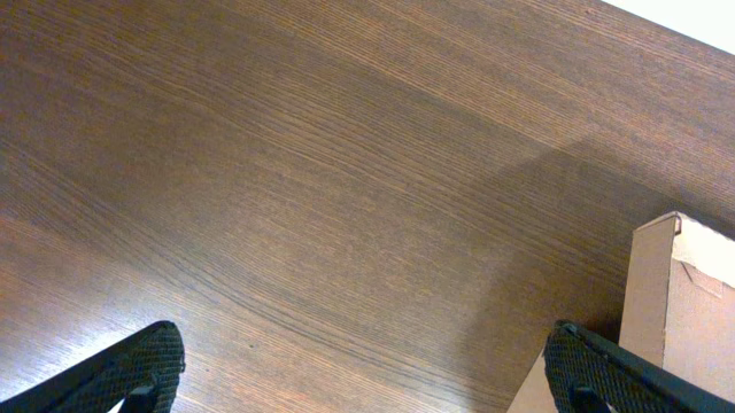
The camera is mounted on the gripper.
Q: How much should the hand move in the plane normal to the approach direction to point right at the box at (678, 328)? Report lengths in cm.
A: right: 24.0 centimeters, then down: 13.8 centimeters
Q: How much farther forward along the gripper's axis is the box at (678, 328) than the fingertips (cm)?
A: 14.5 centimeters
